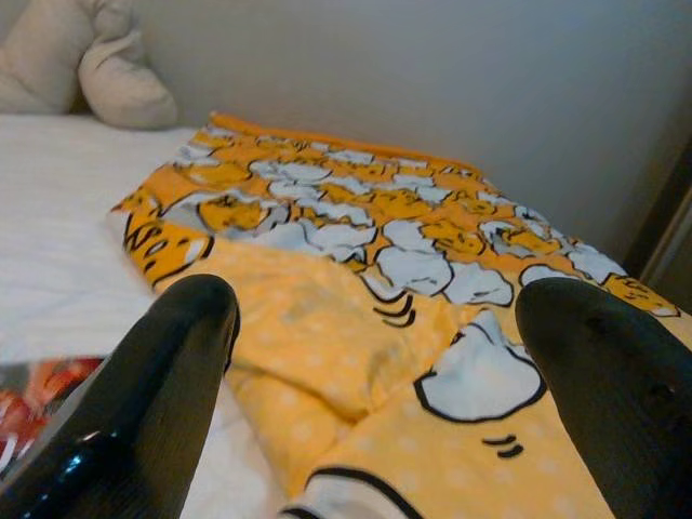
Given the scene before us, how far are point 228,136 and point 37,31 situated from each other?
1.432ft

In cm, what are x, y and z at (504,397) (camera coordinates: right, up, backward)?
(10.7, -9.5, -29.5)

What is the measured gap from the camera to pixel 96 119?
3.393 ft

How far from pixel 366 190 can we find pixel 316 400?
0.610 meters

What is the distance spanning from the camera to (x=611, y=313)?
0.077 meters

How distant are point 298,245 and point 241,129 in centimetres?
66.7

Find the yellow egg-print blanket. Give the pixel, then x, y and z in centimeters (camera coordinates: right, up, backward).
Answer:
[325, 323], at (-1.6, -5.4, -35.3)

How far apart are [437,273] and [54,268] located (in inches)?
17.04

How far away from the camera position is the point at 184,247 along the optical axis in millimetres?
461

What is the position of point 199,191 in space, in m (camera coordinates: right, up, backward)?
(-0.227, 0.100, -0.682)

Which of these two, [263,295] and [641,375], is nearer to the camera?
[641,375]

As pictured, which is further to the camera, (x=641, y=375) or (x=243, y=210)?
(x=243, y=210)

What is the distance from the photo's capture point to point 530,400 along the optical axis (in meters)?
0.294

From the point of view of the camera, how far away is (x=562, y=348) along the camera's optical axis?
8.7 centimetres

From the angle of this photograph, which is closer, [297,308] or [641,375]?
[641,375]

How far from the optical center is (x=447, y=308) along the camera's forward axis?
0.427m

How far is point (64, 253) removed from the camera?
1.553 feet

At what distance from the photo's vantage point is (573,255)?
712mm
